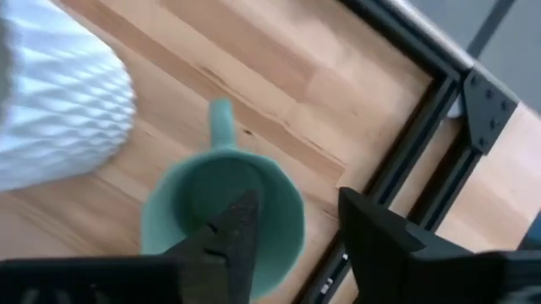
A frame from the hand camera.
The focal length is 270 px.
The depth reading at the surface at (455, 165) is 0.257 m.
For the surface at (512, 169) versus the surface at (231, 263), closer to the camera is the surface at (231, 263).
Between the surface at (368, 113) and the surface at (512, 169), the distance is 0.168 m.
